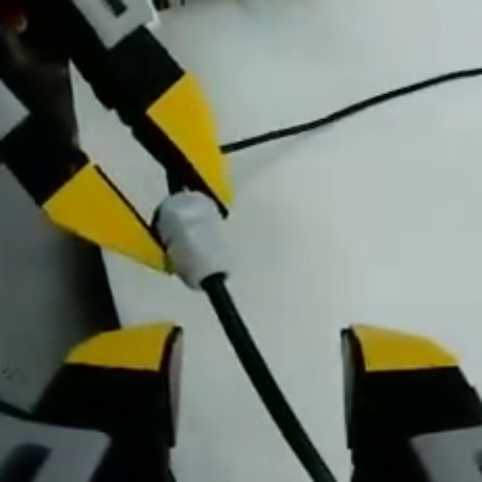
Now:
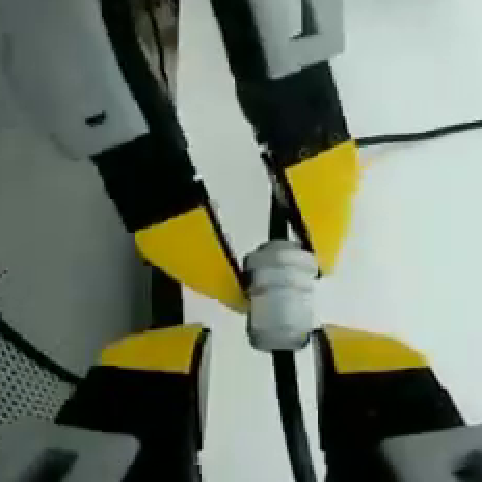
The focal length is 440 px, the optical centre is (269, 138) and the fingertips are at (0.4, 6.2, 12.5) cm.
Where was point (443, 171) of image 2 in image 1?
[358, 147]
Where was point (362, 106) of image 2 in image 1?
[256, 115]
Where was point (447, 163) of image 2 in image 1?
[360, 139]
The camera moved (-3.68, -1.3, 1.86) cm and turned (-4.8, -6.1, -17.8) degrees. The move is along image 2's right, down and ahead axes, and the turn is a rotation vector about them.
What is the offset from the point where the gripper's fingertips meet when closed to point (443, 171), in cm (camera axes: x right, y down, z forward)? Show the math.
Same point in image 1: (358, 147)
Lens distortion: too large to triangulate
Estimated depth ≈ 32.1 cm
Right of the camera ≈ 13.4 cm
Down from the camera ≈ 2.5 cm
Offset = (right, down, depth) - fingertips = (13.4, 2.5, 32.1) - (0.4, 6.2, 12.5) = (13.0, -3.7, 19.6) cm
Between the fingers? no
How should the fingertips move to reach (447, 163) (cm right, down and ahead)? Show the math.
Same point in image 1: (360, 139)
Lens distortion: too large to triangulate
Estimated depth ≈ 32.8 cm
Right of the camera ≈ 14.1 cm
Down from the camera ≈ 1.9 cm
Offset = (right, down, depth) - fingertips = (14.1, 1.9, 32.8) - (0.4, 6.2, 12.5) = (13.7, -4.3, 20.3) cm
Between the fingers? no
